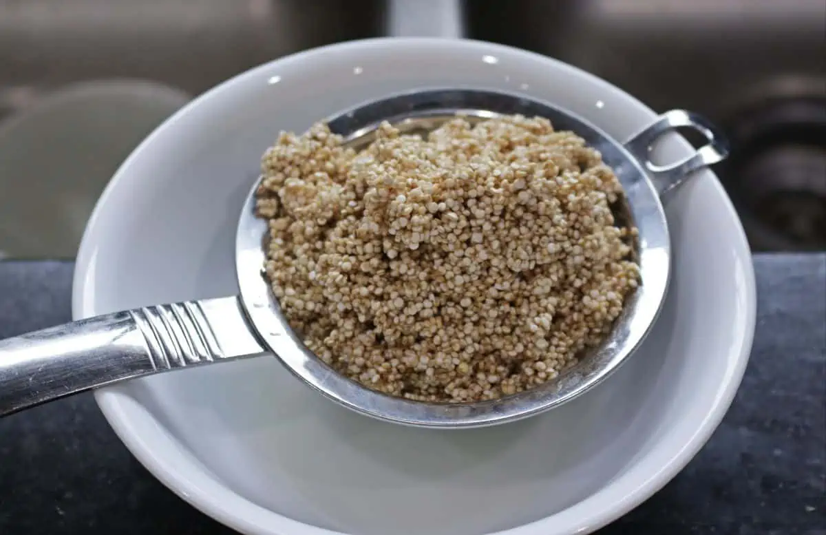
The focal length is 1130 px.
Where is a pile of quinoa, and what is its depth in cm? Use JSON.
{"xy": [447, 254], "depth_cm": 27.8}
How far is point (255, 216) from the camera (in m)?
0.31
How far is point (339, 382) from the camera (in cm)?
27.9
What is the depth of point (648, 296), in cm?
29.0
